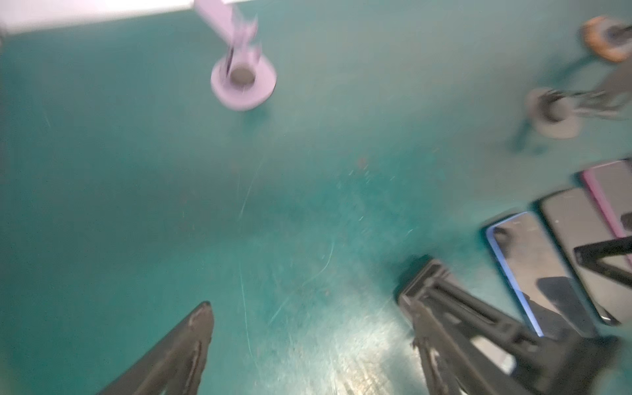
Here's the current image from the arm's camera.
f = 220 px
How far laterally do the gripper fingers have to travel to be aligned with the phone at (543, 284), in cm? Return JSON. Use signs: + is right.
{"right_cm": 27.6}
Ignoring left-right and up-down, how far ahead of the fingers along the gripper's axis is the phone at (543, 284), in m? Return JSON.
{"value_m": 0.124}
